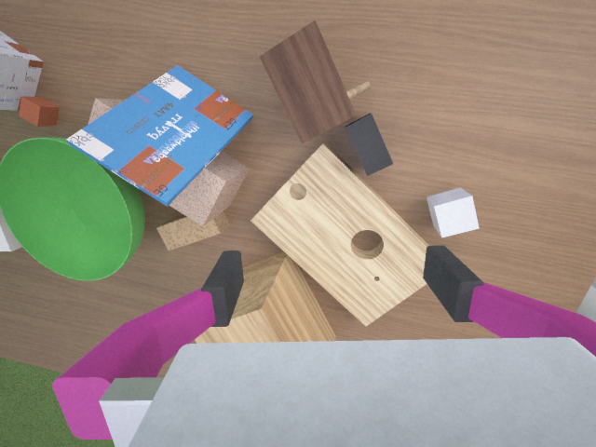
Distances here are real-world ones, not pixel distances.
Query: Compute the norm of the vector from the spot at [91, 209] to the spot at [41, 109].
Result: 116 mm.
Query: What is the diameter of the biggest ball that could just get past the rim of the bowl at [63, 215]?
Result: 152 mm.
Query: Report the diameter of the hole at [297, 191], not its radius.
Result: 17 mm.
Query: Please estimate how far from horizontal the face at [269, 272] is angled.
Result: 90 degrees.
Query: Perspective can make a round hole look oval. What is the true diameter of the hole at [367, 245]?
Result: 33 mm.
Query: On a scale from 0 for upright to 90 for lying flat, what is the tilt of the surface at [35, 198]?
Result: 31 degrees.
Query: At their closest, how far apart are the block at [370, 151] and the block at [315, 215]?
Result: 9 mm.
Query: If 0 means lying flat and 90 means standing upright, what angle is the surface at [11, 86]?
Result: 90 degrees.
